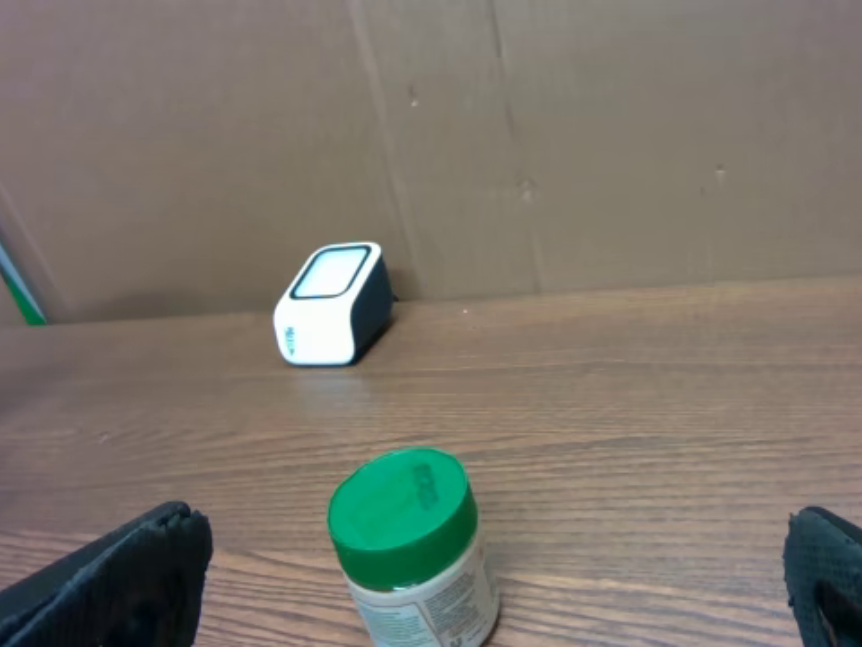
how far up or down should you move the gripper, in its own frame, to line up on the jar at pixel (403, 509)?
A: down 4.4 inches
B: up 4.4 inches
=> A
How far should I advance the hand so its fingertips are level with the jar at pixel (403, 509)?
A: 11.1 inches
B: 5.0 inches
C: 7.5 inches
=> B
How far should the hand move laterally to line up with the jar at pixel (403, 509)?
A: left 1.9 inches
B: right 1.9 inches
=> A
